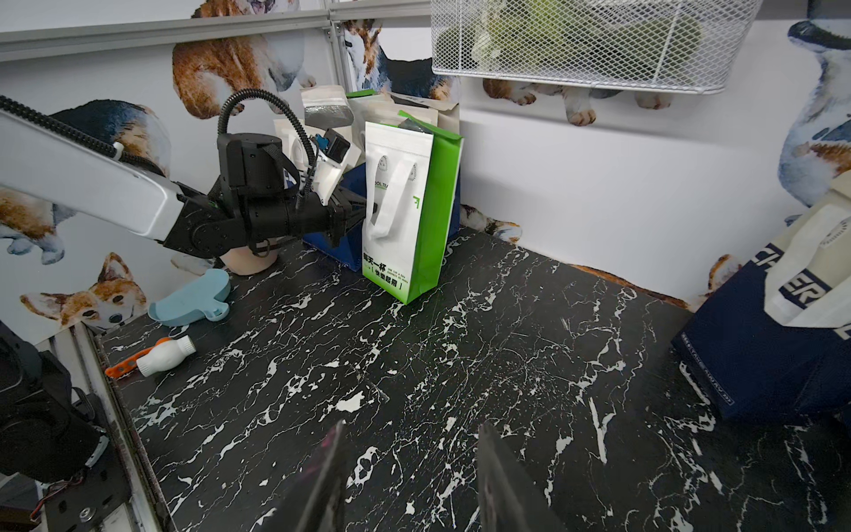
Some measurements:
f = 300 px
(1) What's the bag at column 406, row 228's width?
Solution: 13.6 cm or so.
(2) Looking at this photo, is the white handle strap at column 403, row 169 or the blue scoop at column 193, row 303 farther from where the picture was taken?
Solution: Looks like the blue scoop.
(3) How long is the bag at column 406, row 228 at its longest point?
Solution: Best guess, 26.3 cm.
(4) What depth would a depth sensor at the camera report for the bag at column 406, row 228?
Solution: Depth: 46.8 cm.
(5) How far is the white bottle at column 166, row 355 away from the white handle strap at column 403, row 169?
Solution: My estimate is 46.7 cm.
